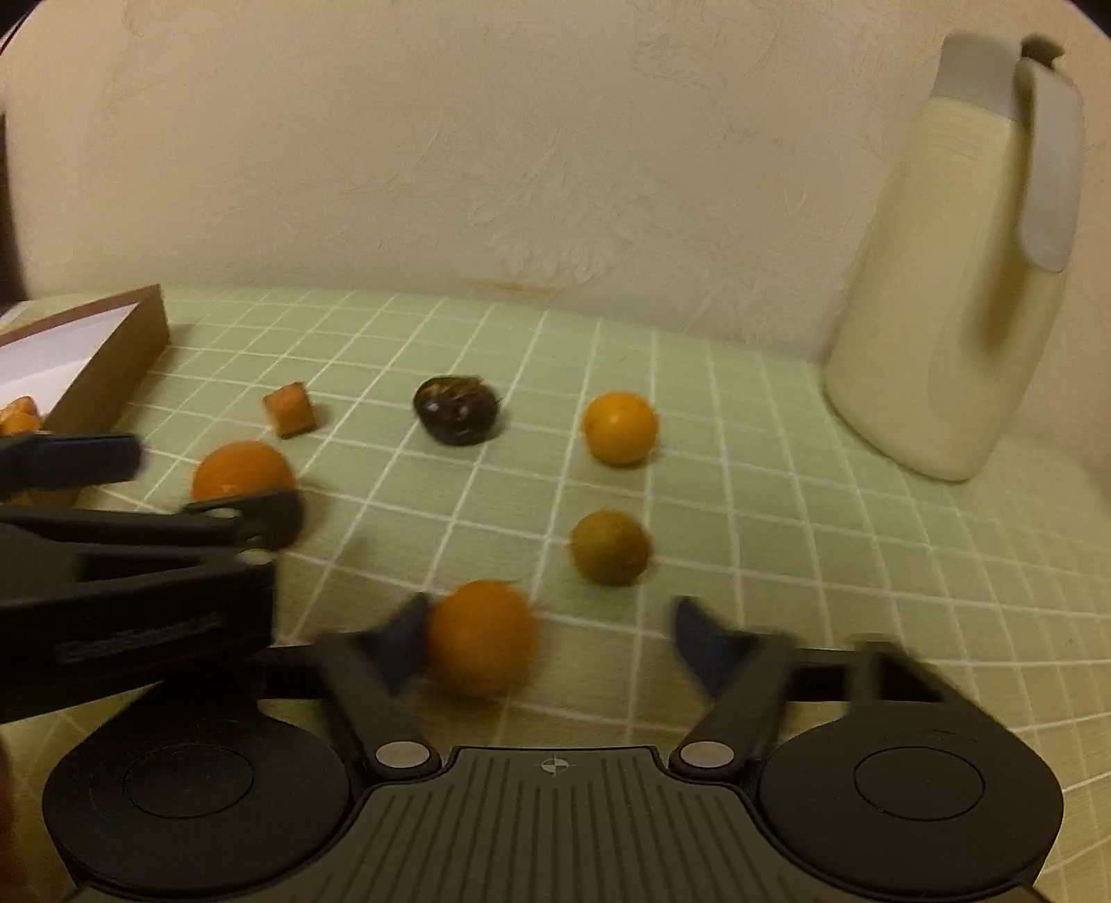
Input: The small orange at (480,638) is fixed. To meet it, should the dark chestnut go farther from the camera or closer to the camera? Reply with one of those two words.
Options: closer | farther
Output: closer
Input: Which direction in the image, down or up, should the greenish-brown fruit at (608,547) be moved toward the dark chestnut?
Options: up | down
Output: up
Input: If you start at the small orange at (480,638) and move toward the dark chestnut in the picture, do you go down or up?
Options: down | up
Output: up
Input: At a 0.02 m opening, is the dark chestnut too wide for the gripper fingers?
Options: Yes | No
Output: Yes
